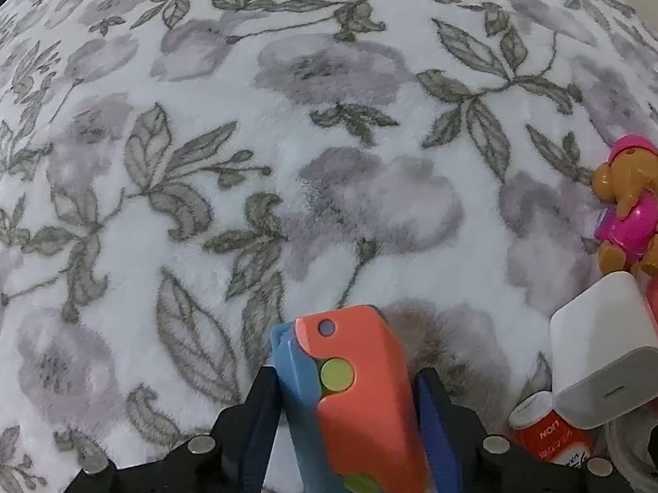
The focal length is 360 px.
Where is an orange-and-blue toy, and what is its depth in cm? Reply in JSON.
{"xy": [337, 362], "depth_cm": 10.7}
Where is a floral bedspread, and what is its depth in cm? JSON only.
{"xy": [255, 106], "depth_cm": 14.9}
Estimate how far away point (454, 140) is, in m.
0.145
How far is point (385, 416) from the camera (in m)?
0.104
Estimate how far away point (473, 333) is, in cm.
13.1
